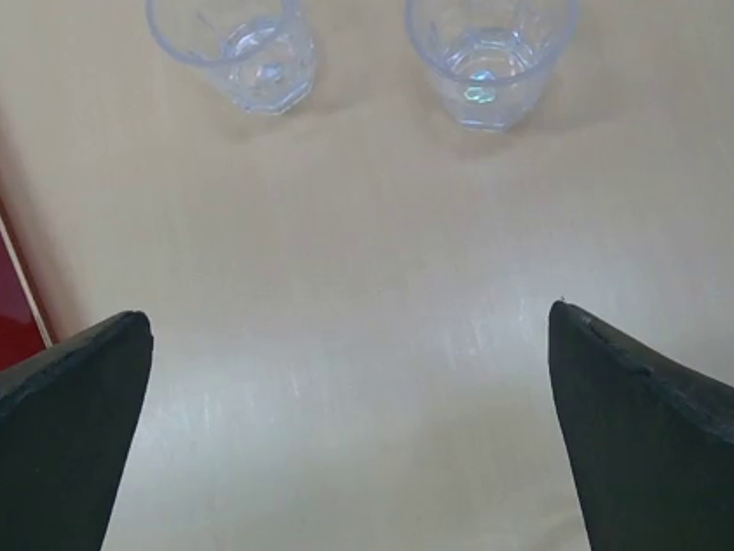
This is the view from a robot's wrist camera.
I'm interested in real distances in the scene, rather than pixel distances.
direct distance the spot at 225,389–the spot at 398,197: 118 millimeters
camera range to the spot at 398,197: 320 millimeters
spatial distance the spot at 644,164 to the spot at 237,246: 191 millimeters
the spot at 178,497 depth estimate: 311 millimeters
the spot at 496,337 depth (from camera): 303 millimeters
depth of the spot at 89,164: 347 millimeters
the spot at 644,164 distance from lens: 306 millimeters
